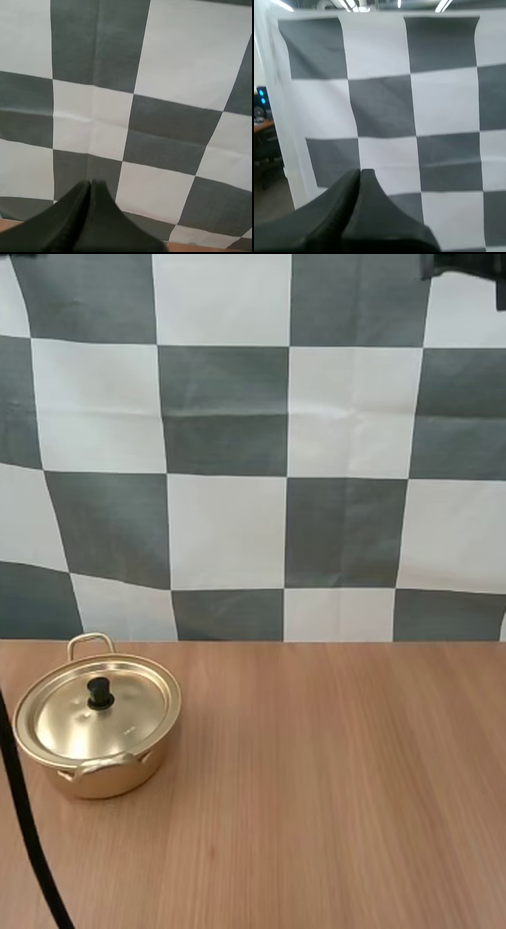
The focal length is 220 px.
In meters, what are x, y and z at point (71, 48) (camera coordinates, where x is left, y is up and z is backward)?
(0.094, 0.133, -0.366)

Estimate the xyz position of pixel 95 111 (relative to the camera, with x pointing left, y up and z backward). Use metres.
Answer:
(0.061, 0.029, -0.420)

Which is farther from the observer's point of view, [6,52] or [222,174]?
[222,174]

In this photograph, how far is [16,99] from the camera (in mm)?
419

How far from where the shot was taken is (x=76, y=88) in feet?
1.32

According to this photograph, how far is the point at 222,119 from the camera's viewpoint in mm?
390

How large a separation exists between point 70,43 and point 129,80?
11.9 centimetres

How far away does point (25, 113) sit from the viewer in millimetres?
433

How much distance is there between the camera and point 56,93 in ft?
1.35

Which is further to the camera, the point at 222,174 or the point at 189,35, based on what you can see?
the point at 222,174

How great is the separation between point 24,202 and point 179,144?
1.365 feet

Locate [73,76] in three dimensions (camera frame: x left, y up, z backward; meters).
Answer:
(0.096, 0.091, -0.389)

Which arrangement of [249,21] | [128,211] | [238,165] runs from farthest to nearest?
[128,211] → [238,165] → [249,21]

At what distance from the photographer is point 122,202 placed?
1.717ft

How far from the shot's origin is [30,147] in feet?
1.54

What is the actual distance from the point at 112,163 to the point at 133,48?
0.804ft

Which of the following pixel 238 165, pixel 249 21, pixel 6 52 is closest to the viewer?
pixel 249 21

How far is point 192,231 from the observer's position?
0.54m

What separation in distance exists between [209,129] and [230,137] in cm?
4.1

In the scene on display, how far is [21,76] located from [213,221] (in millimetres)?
528

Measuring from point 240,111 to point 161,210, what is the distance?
289 mm

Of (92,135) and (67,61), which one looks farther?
(92,135)

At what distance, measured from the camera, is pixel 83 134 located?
1.471ft
